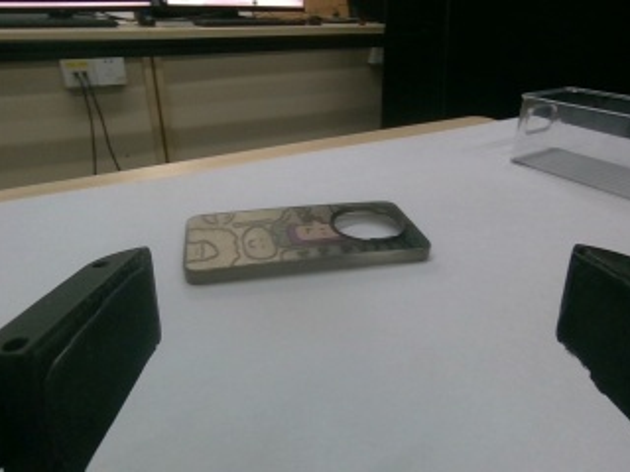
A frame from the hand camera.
Of the two, the surface at (258, 341) and the phone case at pixel (308, 240), the one nearest the camera is the surface at (258, 341).
Of the surface at (369, 32) and the surface at (345, 185), the one sitting further away is the surface at (369, 32).
Between the surface at (144, 394) and the surface at (609, 217), the one more in the foreground is the surface at (144, 394).
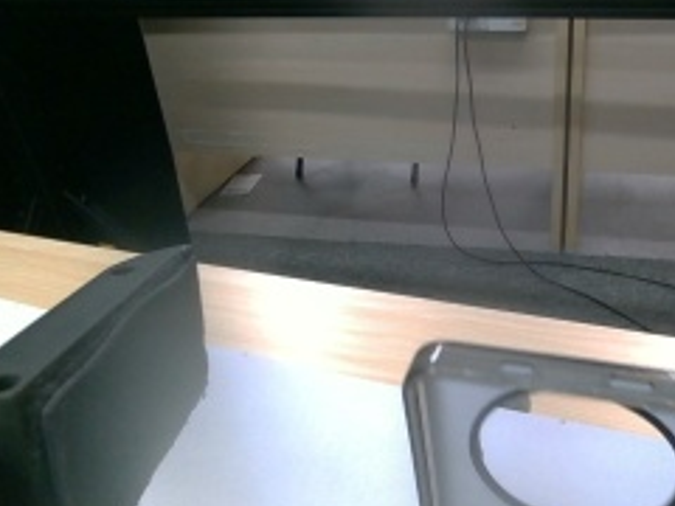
Of the two, the surface at (63, 257) and the case at pixel (589, 468), the one nearest the camera is the case at pixel (589, 468).
Of the surface at (175, 380) and the surface at (347, 496), the one sitting further away is the surface at (347, 496).
Between the surface at (499, 200) and the surface at (563, 49), the one more in the foreground is the surface at (563, 49).
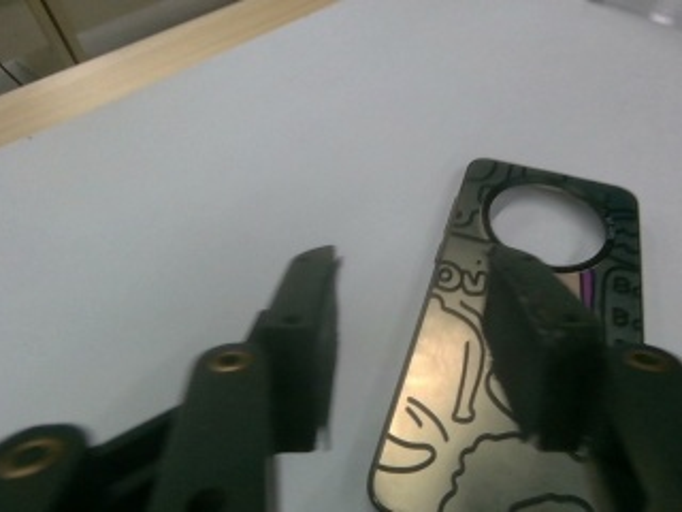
Of the two, the case at pixel (448, 363) and the surface at (126, 124), the one nearest the camera is the case at pixel (448, 363).
Of the surface at (43, 26) and the surface at (273, 124), the one sitting further away is the surface at (43, 26).
Between the surface at (92, 333) and the surface at (54, 139), the one more in the foreground is the surface at (92, 333).
